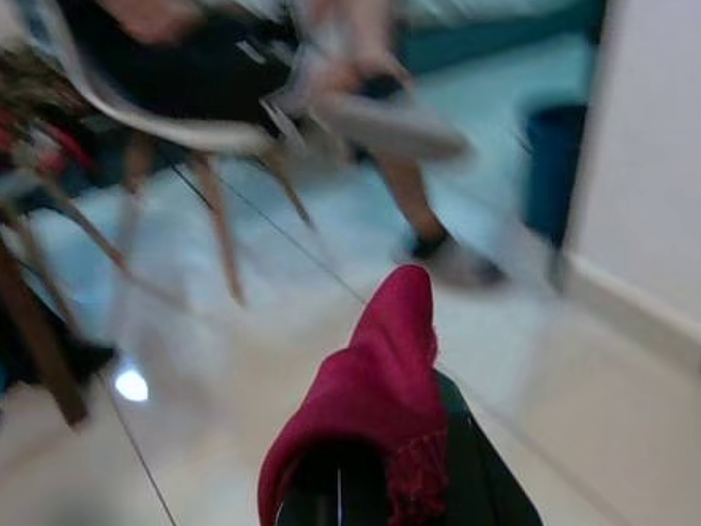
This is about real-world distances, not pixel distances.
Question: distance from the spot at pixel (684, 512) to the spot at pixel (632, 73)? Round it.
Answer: around 0.7m

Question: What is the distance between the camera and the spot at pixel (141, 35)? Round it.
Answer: around 1.2m

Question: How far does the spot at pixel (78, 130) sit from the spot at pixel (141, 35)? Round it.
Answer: around 0.2m

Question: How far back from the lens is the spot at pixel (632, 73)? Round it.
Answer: around 1.0m

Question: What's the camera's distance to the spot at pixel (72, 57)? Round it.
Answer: around 1.3m

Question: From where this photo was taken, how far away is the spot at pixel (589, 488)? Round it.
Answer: around 0.9m

